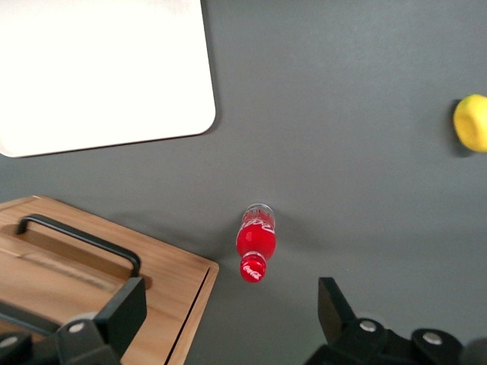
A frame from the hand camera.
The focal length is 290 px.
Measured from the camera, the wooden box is 31.3 cm away.
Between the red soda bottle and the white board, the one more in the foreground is the red soda bottle.
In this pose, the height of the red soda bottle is 18.4 cm.
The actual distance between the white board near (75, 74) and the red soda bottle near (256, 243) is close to 37.8 cm.
